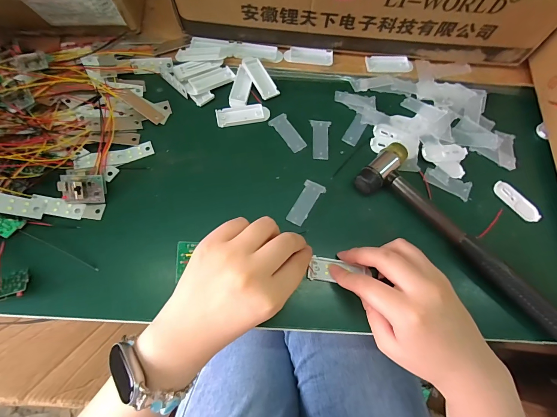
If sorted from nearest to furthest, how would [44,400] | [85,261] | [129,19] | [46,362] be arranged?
[85,261], [129,19], [44,400], [46,362]

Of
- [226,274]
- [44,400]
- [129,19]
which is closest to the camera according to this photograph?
[226,274]

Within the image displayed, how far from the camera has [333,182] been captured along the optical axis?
29.8 centimetres

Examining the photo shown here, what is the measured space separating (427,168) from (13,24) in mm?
485

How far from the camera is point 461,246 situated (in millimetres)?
269

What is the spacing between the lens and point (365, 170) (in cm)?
28.3

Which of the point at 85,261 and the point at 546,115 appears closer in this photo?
the point at 85,261

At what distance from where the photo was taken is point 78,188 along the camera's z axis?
0.851ft

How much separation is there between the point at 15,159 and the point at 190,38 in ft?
0.728

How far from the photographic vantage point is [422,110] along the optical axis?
326 mm

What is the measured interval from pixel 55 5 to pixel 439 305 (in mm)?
447

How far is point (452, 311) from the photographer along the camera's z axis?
0.700 feet

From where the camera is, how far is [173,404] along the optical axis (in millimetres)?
209

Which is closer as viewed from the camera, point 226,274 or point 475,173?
point 226,274

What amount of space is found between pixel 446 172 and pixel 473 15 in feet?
0.518

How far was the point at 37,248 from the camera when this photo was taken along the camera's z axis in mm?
259

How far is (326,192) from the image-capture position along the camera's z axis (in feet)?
0.957

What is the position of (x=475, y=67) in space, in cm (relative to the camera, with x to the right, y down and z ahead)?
(24.5, -17.5, 36.1)

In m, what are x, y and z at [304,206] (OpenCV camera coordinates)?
(0.026, -0.002, 0.286)

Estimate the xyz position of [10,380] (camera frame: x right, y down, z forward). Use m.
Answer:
(-0.401, 0.258, 0.435)

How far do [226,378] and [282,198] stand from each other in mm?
255

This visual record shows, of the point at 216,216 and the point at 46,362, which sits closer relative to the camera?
the point at 216,216

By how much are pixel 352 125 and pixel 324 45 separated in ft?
0.348
